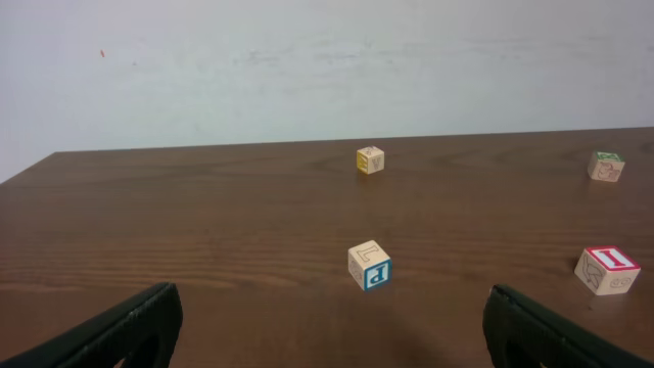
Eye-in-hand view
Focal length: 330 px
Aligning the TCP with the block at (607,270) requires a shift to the right.
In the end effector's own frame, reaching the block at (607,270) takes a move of 23.7 cm to the right, 11.7 cm down and 14.9 cm forward.
